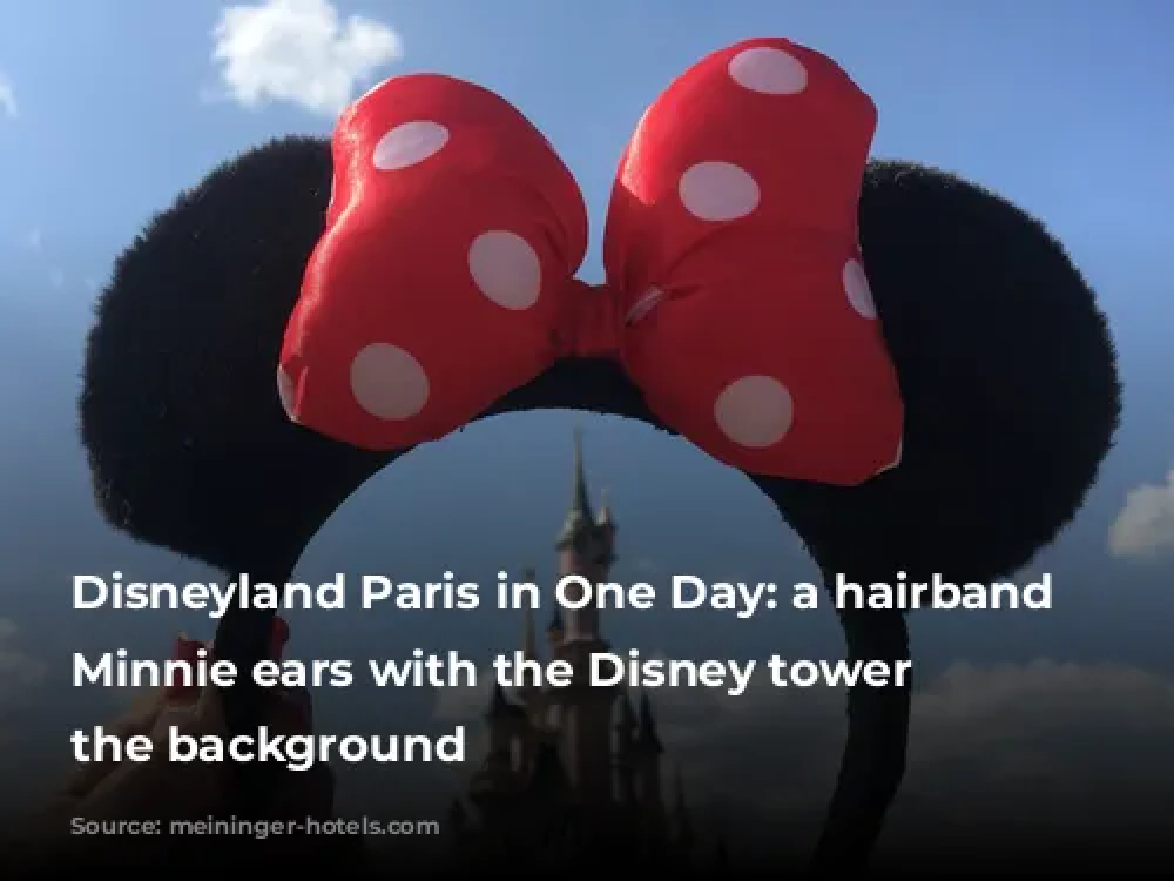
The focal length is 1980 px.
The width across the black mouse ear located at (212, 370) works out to 9.8 centimeters.
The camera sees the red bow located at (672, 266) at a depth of 44.4 centimeters.
